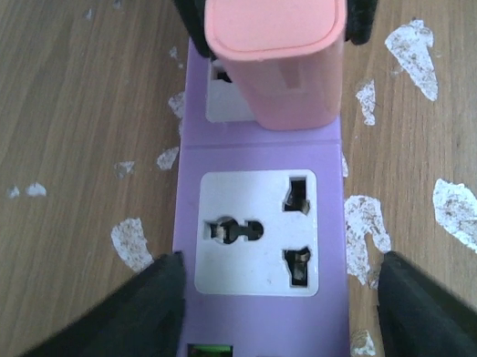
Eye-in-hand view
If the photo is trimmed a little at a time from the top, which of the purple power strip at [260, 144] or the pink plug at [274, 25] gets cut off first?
the pink plug
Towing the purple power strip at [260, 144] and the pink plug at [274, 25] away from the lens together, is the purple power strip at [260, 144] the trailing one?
no
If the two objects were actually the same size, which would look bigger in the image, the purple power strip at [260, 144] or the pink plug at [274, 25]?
the pink plug
